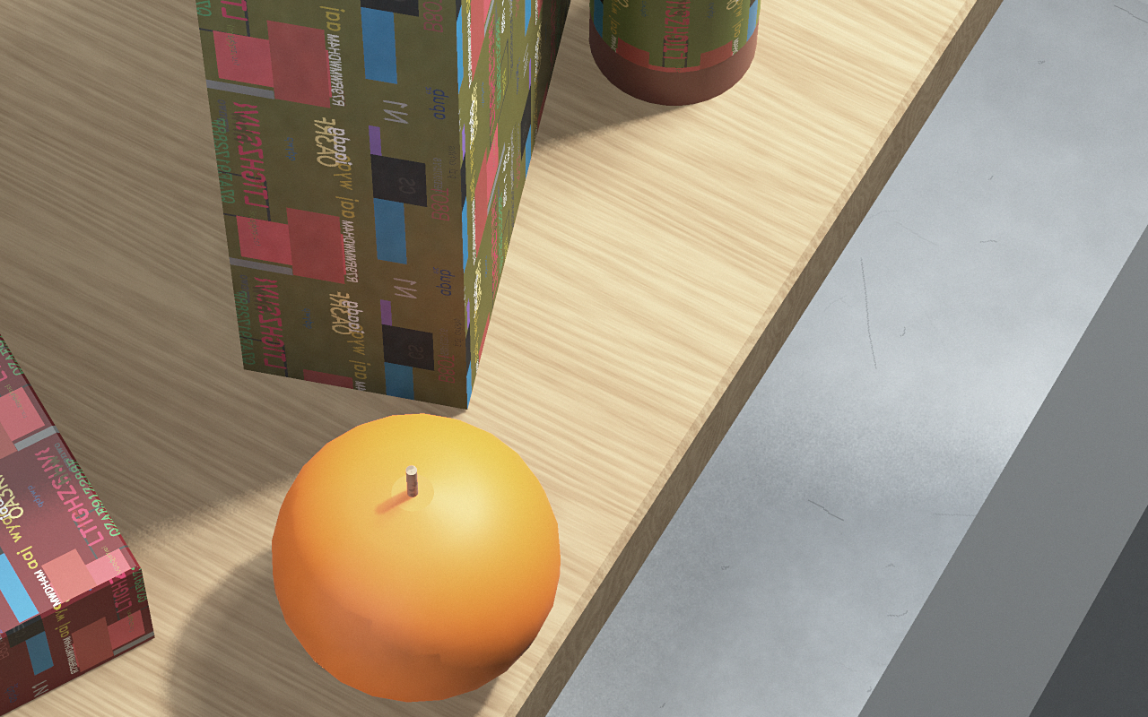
(1) I want to know how far the surface at column 613, row 99 is from the camera. Measure in cm. Leave out the unit.
Solution: 94.1
(2) Does the surface at column 202, row 129 or the surface at column 309, row 62 sit farther from the camera?
Solution: surface at column 202, row 129
(3) Of the surface at column 562, row 694 and the surface at column 70, row 532, which has the smaller depth?
Solution: surface at column 70, row 532
(4) What's the range from the camera to the surface at column 186, row 18 (cm)? Leave out the unit.
Solution: 95.3
(5) the camera and the surface at column 200, row 243 more than 120 centimeters apart?
Solution: no
(6) How far is it from the surface at column 70, row 532 over to the surface at column 562, row 694 (cm)? Leave out the unit.
Solution: 70.6
(7) distance the surface at column 309, row 62 and the surface at column 202, row 129
Measure in cm. Leave out the unit.
Solution: 16.2
